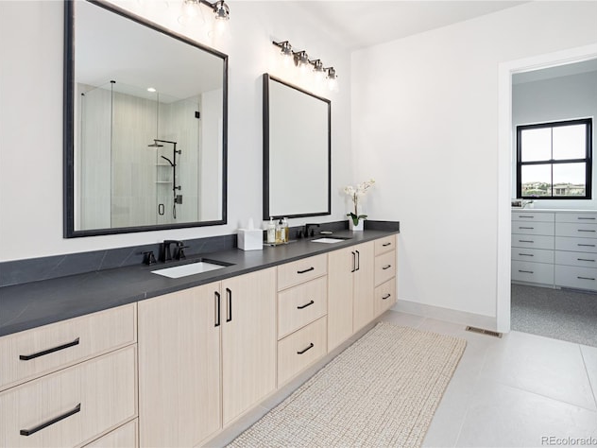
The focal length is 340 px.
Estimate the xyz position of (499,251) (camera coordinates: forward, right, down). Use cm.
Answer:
(299, 175, 24)

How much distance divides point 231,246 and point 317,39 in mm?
2143

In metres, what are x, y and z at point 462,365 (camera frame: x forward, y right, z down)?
(2.43, 1.16, 1.00)

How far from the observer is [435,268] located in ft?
11.0

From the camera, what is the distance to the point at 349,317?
261cm

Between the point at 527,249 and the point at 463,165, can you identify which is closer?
the point at 463,165

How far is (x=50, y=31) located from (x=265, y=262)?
1.39 meters

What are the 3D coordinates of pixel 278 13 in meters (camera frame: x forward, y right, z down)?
(2.69, -0.16, -1.64)

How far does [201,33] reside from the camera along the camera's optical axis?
2.11 meters

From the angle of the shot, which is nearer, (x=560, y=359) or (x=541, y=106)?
(x=560, y=359)

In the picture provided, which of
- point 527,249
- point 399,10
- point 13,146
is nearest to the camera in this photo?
point 13,146

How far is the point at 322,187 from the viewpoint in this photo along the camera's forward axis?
327 centimetres

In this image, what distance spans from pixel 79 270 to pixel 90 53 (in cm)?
99

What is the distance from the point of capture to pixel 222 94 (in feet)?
7.31

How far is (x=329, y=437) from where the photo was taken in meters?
1.70

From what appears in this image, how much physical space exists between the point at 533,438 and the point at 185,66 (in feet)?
8.86

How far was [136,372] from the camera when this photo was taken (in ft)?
4.03

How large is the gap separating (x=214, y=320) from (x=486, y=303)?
8.55ft

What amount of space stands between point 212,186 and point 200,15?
1.03 m

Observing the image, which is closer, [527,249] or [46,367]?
[46,367]

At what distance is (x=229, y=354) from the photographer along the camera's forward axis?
1594 mm

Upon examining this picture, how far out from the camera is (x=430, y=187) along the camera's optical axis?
3.34 m

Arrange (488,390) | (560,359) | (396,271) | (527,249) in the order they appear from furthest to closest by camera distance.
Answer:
(527,249) → (396,271) → (560,359) → (488,390)
